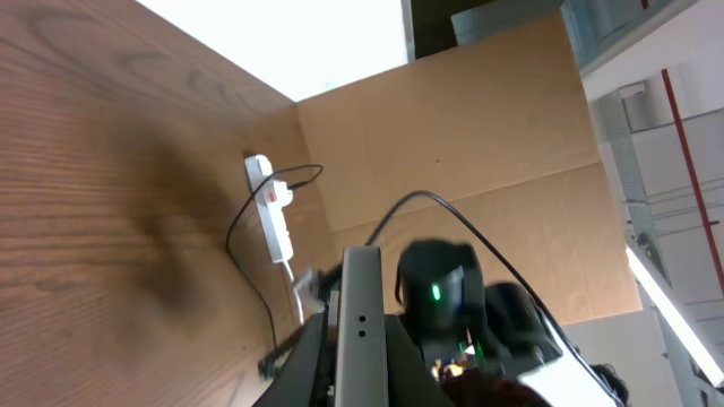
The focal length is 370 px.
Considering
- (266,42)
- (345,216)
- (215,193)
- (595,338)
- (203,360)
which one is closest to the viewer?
(203,360)

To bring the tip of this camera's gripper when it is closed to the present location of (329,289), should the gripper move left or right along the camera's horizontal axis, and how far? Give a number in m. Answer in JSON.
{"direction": "left", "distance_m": 0.030}

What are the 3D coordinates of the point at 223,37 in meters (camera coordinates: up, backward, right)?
(0.303, -0.665, -0.258)

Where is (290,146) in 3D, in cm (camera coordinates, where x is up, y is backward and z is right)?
(15.5, -98.7, -20.1)

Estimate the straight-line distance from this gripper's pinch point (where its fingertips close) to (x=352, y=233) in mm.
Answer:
1026

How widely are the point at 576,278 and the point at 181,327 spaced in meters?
0.948

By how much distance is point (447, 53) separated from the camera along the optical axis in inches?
39.65

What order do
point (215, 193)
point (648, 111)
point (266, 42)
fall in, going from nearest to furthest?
point (215, 193) < point (266, 42) < point (648, 111)

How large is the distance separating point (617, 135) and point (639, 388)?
7.146 feet

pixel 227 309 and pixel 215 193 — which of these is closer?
pixel 227 309

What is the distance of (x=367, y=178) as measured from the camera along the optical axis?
43.07 inches

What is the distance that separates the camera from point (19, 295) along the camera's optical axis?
0.894 feet

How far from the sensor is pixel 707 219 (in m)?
2.584

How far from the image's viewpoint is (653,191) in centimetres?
267.8

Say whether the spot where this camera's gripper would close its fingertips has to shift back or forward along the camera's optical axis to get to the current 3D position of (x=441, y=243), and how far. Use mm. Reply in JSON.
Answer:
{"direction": "forward", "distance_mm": 246}

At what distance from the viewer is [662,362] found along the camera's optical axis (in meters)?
3.072

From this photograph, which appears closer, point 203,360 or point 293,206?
point 203,360

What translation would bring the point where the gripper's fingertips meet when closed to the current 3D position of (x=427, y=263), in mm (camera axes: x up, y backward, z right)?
(-18, -224, 54)

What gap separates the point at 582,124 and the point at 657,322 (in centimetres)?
310.0

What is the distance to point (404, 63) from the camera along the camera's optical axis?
1038 mm

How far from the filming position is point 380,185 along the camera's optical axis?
1.085 metres

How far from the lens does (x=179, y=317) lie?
1.398 ft

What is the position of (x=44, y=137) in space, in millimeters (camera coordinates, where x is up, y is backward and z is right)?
(59, -322, -284)

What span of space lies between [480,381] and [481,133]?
78.5 centimetres

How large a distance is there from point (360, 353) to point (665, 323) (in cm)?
395.8

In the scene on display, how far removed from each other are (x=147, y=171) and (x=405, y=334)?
1.477 feet
